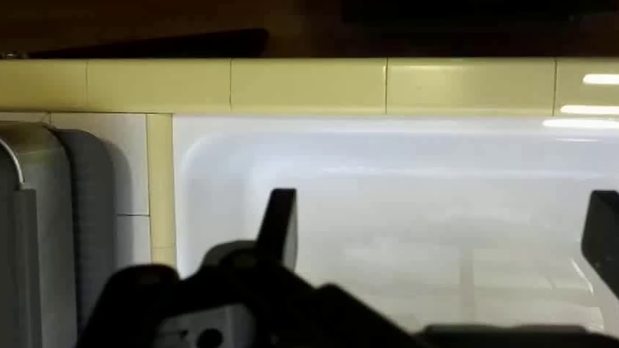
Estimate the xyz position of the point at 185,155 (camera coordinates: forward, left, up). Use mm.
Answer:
(582, 133, 21)

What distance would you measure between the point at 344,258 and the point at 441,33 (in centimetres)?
86.3

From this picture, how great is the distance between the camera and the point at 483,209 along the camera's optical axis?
0.682 m

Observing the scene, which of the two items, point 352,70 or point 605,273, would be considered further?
point 352,70

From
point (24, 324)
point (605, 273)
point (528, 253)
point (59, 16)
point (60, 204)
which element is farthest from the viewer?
point (59, 16)

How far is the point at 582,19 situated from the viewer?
4.238 feet

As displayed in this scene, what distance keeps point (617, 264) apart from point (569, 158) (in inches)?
21.43

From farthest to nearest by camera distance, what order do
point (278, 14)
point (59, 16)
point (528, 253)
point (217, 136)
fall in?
point (59, 16), point (278, 14), point (528, 253), point (217, 136)

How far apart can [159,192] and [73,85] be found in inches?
5.54

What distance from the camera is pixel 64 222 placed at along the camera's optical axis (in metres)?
0.517

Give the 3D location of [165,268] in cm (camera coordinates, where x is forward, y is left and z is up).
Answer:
(11.2, 2.9, -1.9)

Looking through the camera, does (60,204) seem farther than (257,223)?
No

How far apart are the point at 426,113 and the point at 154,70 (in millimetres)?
277

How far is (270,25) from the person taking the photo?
1.482m

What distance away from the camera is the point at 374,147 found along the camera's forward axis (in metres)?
0.651

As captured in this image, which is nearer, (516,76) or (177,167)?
(516,76)

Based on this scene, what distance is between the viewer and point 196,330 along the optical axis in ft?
0.379

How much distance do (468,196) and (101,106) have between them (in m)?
0.448

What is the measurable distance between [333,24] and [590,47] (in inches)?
26.05

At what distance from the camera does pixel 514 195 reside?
67.1 cm

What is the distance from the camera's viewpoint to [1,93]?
58.3 cm

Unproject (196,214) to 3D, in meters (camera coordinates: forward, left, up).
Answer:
(0.613, 0.126, -0.046)

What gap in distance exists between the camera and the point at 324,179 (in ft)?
2.342
